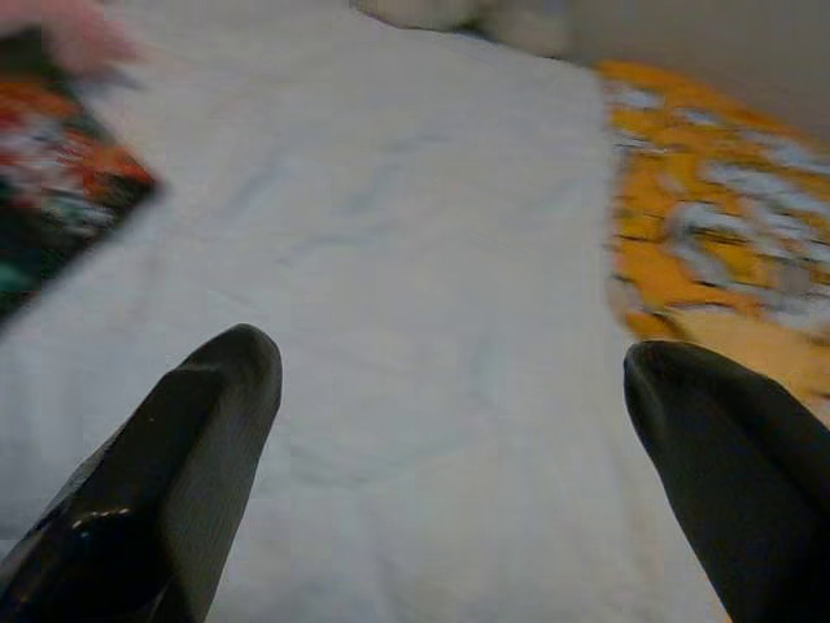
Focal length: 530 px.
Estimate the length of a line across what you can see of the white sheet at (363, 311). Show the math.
Real size ≈ 43.2 cm
Opposite edges: (27, 311), (607, 311)
Apparent size = 607 - 27 = 580 px
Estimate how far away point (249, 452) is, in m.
0.087
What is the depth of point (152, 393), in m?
0.073
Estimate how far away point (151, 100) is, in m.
0.557
